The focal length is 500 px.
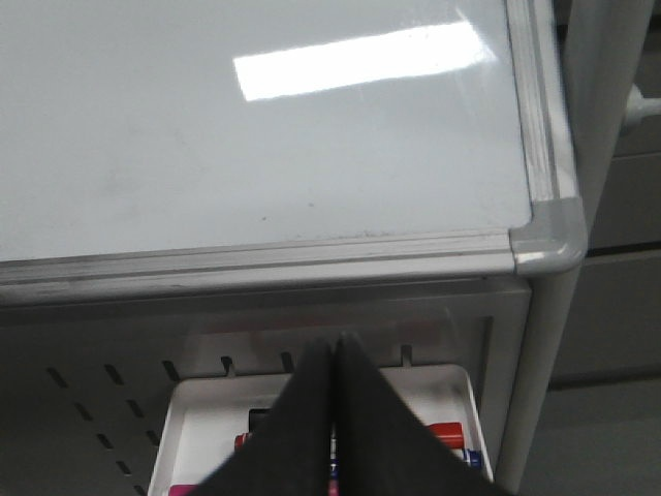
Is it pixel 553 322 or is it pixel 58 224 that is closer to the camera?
pixel 58 224

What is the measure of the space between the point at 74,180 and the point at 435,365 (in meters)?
0.247

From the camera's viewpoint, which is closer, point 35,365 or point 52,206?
point 52,206

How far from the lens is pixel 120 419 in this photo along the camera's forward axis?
38.4 cm

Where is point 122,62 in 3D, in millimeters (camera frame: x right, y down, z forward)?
(-102, -84, 244)

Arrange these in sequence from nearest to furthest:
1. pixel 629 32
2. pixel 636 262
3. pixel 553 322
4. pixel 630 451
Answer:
pixel 629 32, pixel 553 322, pixel 636 262, pixel 630 451

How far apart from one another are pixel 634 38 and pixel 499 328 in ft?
0.560

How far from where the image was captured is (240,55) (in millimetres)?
243

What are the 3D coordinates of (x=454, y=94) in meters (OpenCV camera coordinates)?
(0.055, -0.065, 0.232)

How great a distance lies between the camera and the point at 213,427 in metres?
0.343

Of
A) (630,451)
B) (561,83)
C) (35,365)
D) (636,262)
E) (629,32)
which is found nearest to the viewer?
(629,32)

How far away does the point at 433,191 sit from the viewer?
225 mm

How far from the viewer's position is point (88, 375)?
1.125 ft

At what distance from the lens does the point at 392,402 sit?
0.083m

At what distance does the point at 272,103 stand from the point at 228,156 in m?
0.032

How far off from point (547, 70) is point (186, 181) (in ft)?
0.556

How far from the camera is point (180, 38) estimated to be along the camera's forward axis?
0.803 ft

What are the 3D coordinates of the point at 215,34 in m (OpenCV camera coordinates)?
(-0.057, -0.097, 0.244)

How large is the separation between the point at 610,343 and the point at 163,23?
3.557 feet

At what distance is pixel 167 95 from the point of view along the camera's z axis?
24.1 centimetres

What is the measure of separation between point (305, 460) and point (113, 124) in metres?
0.216

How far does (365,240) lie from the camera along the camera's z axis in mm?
223

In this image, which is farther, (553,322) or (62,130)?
(553,322)
